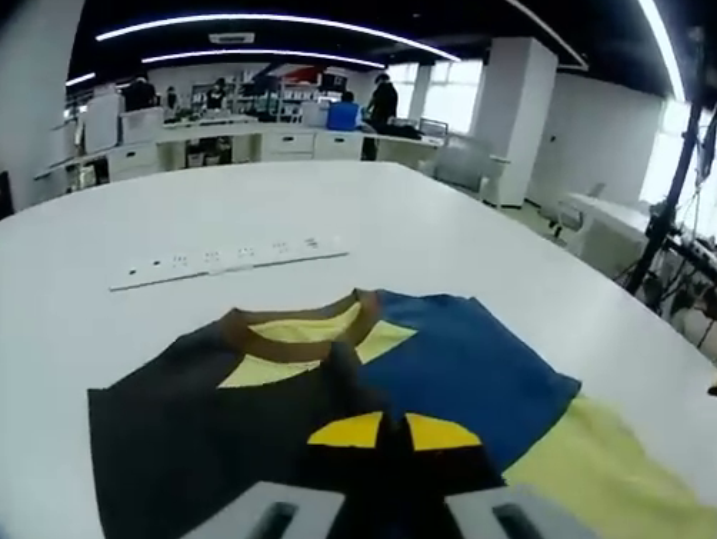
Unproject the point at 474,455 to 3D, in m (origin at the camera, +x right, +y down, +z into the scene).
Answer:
(0.035, 0.058, 0.075)

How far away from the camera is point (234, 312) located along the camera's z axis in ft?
0.772

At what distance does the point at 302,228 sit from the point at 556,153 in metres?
5.042

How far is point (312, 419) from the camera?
161 mm

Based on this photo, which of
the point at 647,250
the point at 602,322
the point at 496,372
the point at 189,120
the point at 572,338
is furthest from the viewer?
the point at 189,120

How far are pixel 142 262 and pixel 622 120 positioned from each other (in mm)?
5183

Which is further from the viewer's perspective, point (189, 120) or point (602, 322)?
point (189, 120)

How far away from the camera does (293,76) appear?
5.594 m

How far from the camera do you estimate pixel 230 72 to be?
496.9 centimetres

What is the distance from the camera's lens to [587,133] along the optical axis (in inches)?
128.50

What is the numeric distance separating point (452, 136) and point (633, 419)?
9.381ft

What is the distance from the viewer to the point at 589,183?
3.430 metres

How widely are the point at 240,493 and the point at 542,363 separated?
9.60 inches

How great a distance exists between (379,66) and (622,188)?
579.5 cm

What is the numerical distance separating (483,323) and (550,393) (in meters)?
0.094

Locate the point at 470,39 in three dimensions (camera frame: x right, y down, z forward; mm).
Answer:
(1748, -3984, 3760)

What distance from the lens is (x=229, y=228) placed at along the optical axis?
39.6cm

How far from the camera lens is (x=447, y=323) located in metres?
0.257

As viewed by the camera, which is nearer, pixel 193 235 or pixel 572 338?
pixel 572 338

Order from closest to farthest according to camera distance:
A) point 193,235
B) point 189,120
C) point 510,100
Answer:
point 193,235, point 510,100, point 189,120

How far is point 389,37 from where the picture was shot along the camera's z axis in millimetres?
4324

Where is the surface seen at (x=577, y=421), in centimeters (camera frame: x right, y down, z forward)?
(16.5, 11.4, 16.2)

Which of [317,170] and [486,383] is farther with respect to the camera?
[317,170]
